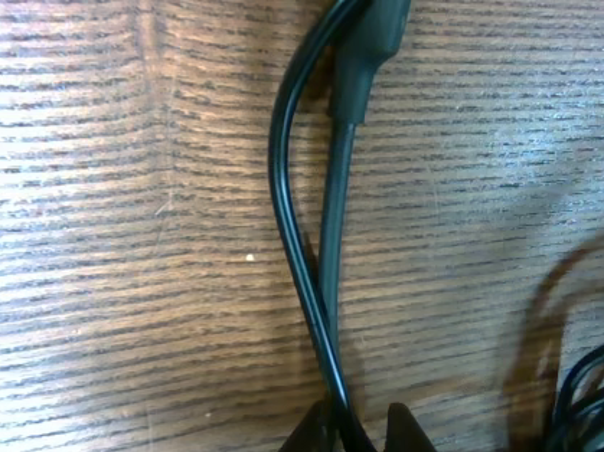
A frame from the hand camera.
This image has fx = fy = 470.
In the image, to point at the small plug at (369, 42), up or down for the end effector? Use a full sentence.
Aiming the end effector at the small plug at (369, 42) requires, in the camera image, a move up.
